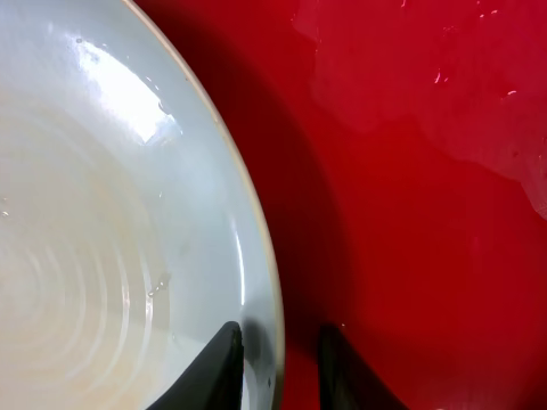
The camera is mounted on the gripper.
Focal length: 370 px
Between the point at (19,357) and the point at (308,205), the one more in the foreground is the point at (308,205).
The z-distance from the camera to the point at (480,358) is 3.6in.
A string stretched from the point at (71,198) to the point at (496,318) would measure 4.6in.
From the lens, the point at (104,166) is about 4.0in away.
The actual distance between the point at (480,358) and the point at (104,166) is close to 4.3in.
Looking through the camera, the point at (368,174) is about 3.5in away.
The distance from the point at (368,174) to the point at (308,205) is 0.7in.
